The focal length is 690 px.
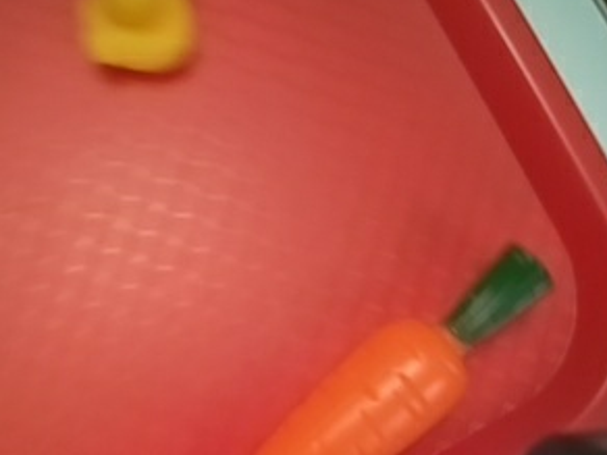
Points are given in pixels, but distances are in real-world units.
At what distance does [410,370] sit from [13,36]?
0.157m

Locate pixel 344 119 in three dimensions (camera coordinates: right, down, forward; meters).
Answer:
(0.013, -0.034, 0.222)

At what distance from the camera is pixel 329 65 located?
0.225 m

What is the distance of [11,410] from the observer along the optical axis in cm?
18.8

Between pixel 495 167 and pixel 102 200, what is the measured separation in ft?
0.407

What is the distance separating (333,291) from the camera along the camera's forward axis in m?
0.209

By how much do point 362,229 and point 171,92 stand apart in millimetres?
73

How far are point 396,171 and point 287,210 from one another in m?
0.037

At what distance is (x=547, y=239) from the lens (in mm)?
223

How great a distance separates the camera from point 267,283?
20.7cm

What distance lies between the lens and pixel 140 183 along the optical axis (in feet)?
0.682

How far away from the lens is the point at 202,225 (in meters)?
0.208

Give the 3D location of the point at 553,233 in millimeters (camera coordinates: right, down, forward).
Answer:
(80, 2, 223)

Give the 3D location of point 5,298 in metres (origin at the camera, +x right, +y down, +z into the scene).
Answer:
(-0.087, 0.020, 0.194)

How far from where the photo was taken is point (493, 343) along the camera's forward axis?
0.690 feet

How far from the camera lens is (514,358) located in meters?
0.211

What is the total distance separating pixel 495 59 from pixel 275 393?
0.405 feet

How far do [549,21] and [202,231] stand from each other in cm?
14.0
